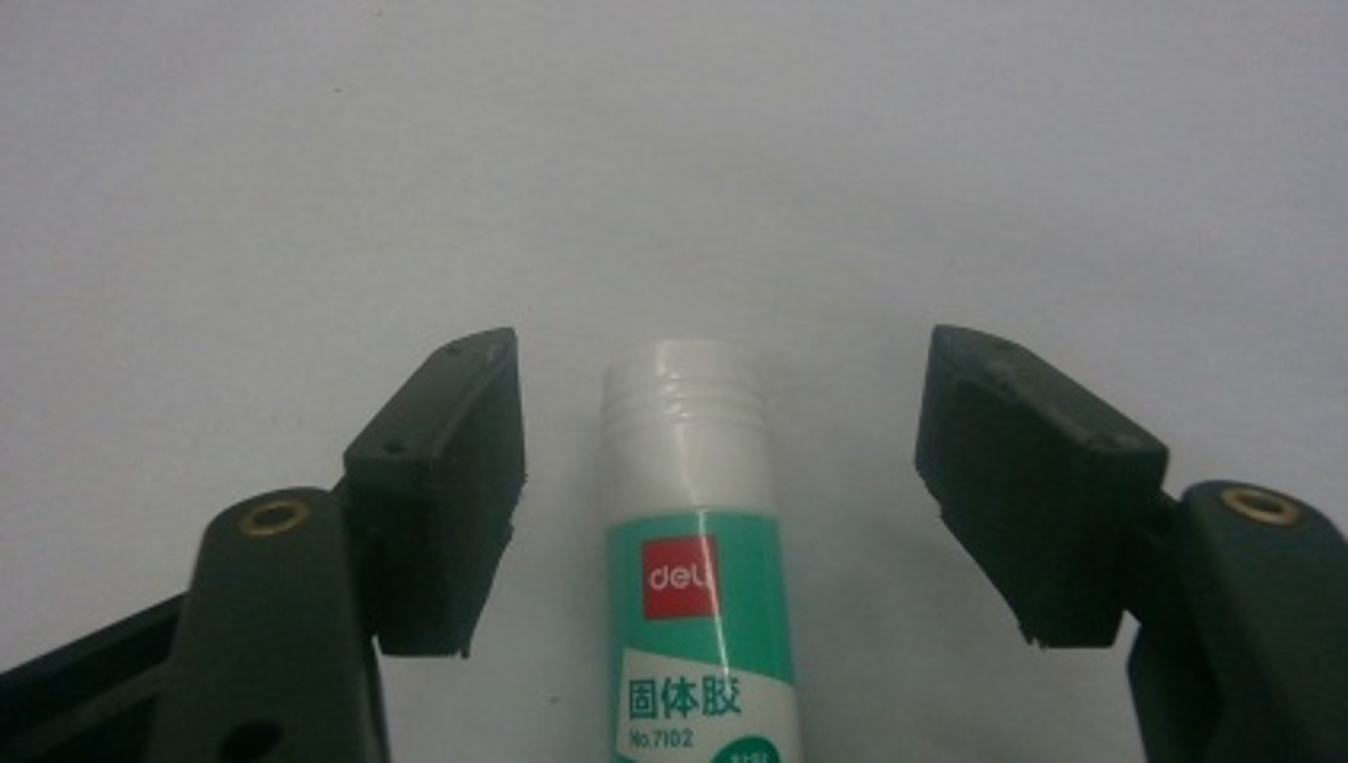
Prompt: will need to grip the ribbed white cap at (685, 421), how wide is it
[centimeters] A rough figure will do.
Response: 2 centimeters wide.

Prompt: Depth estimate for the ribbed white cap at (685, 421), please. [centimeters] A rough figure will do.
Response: I'd estimate 10 centimeters.

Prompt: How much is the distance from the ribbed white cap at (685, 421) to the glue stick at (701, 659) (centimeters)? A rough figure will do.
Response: Around 3 centimeters.

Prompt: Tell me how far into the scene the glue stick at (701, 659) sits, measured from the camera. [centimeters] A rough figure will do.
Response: Its depth is about 8 centimeters.

